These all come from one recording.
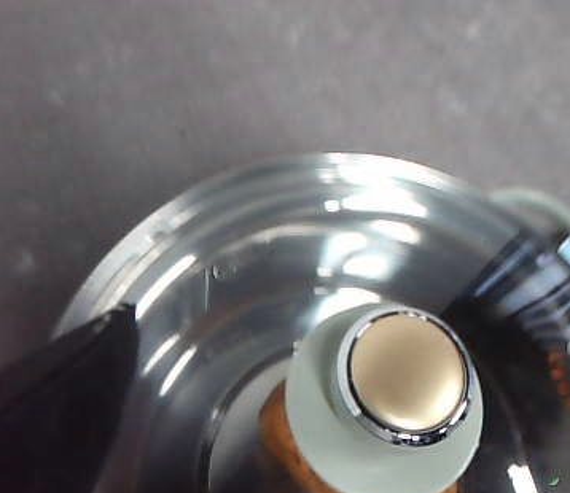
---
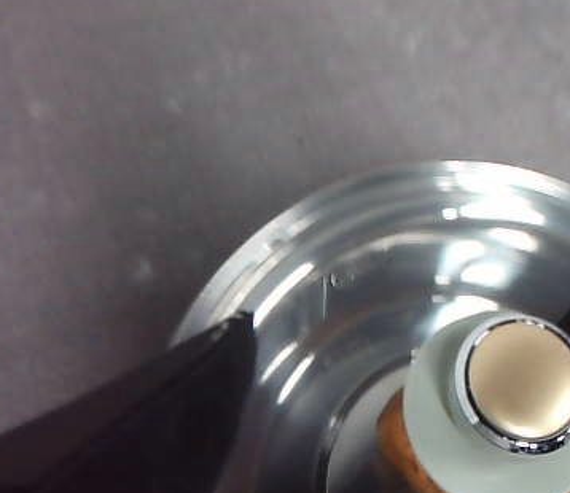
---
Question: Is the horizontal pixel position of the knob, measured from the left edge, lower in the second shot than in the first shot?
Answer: no

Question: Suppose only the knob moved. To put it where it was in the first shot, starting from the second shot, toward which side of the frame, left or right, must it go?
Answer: left

